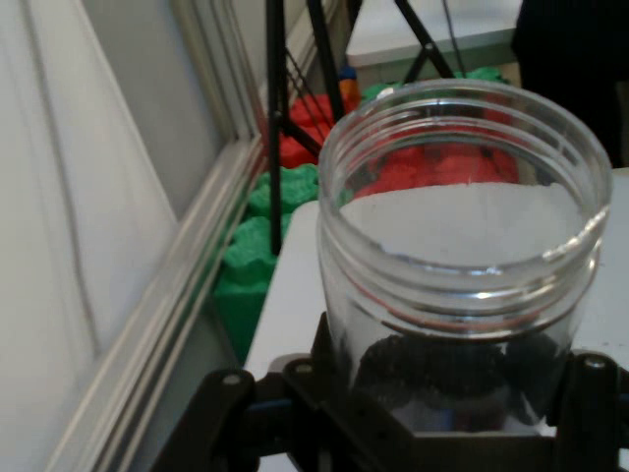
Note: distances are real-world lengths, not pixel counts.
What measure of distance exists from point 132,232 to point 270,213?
7.42 inches

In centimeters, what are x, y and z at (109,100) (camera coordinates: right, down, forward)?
(-26.8, -17.7, 78.3)

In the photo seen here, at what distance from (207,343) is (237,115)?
1.399ft

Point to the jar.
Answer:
(462, 265)

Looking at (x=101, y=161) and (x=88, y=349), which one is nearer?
(x=88, y=349)

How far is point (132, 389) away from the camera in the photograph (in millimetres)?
631

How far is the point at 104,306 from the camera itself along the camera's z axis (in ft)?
2.405

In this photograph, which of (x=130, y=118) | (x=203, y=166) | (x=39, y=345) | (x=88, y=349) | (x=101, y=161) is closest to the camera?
(x=39, y=345)

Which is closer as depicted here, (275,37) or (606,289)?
(606,289)

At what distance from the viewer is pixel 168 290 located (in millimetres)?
757

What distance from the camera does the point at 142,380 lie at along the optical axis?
65.1cm

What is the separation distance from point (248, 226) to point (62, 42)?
0.361 metres

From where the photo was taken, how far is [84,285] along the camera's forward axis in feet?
2.299

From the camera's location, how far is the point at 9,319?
0.592 meters

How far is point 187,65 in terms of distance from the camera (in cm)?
100.4

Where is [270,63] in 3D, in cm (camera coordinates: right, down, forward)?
(-5.6, -21.9, 75.8)

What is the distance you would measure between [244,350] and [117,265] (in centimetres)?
26.8

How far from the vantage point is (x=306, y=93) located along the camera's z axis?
4.307ft
